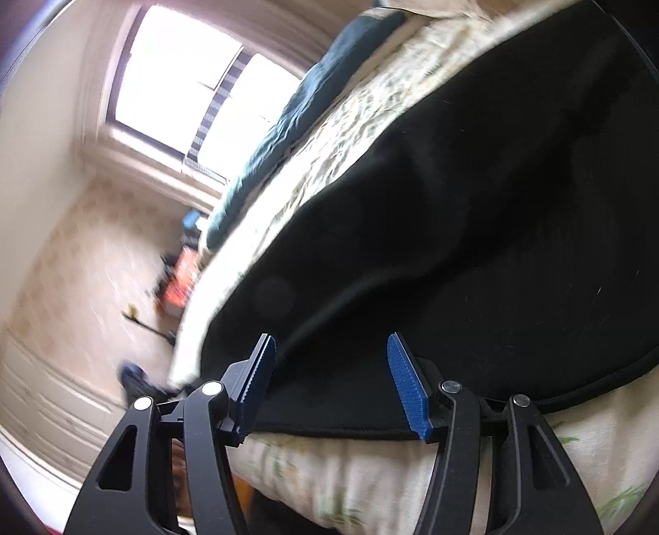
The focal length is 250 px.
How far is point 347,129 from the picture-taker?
408mm

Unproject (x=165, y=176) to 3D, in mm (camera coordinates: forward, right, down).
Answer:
(1773, -1487, -889)

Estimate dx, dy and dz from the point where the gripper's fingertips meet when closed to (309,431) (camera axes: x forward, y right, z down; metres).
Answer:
(0.022, -0.017, 0.071)

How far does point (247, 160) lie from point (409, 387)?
3.299 feet

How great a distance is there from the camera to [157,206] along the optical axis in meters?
2.131

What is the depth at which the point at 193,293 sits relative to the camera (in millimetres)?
1328

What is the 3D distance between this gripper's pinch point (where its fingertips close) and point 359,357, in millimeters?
36

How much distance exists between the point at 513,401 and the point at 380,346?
3.65 inches

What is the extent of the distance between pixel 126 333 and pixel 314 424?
2.325m

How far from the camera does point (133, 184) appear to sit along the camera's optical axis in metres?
1.879

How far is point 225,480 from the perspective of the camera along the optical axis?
0.129 feet

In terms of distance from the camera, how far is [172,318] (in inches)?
76.60

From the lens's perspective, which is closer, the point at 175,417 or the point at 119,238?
the point at 175,417

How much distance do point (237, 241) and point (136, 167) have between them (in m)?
1.881

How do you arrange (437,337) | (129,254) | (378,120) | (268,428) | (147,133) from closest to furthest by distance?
1. (437,337)
2. (268,428)
3. (378,120)
4. (147,133)
5. (129,254)

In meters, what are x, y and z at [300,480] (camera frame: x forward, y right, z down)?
(0.139, -0.023, 0.148)

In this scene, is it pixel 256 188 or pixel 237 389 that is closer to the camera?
pixel 237 389

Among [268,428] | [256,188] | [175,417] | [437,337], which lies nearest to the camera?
[175,417]

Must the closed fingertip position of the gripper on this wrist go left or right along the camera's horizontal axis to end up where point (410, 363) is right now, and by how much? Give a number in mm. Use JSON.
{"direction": "right", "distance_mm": 28}

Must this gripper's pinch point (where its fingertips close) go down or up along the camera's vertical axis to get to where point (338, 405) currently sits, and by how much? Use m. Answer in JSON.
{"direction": "down", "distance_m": 0.047}

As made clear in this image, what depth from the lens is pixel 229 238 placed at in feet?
3.311

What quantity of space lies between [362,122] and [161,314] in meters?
2.279

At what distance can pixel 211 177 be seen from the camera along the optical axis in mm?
1988

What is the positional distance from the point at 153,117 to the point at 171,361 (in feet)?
7.086

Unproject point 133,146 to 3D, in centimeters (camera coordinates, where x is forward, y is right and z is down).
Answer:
(153.1, -179.6, -117.4)

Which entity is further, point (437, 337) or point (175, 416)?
point (437, 337)

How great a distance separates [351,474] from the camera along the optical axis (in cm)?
11.3
